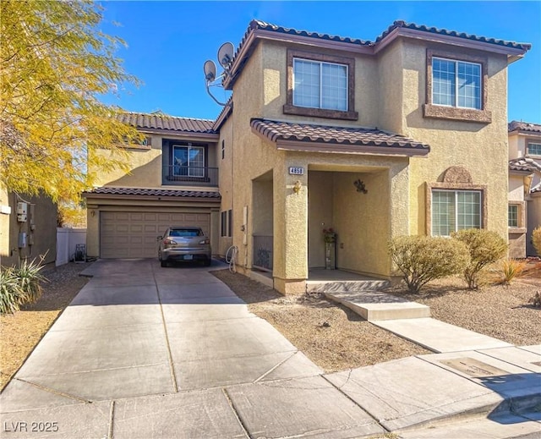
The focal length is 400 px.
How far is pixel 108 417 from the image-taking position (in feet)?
13.0

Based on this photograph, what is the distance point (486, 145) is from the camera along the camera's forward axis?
12164 mm

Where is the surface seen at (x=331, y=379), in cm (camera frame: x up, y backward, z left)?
(-194, -491, -75)

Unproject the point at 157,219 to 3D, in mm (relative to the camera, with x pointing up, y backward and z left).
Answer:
(0, -19516, 5457)

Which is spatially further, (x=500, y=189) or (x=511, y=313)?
(x=500, y=189)

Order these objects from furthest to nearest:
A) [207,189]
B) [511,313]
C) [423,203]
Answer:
[207,189], [423,203], [511,313]

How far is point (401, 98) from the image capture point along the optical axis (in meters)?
11.4

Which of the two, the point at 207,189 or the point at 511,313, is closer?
the point at 511,313

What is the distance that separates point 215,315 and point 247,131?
725 centimetres

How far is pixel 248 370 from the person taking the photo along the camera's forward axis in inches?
203

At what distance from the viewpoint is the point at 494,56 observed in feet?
40.1

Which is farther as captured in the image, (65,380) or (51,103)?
(51,103)

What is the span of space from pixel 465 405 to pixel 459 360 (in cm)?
143

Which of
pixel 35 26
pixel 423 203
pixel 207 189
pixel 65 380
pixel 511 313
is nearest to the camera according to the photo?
pixel 65 380

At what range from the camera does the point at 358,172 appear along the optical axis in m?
11.2

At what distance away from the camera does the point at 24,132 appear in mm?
6645

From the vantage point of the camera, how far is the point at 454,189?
1177 centimetres

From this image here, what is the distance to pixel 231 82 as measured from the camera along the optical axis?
14844 mm

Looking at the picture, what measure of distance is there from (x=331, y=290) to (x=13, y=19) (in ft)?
25.9

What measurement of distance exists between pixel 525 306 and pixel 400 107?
6013mm

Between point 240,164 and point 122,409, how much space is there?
1104cm

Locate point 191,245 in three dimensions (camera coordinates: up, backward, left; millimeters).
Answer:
(-986, -15180, 2973)

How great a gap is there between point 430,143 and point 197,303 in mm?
7897
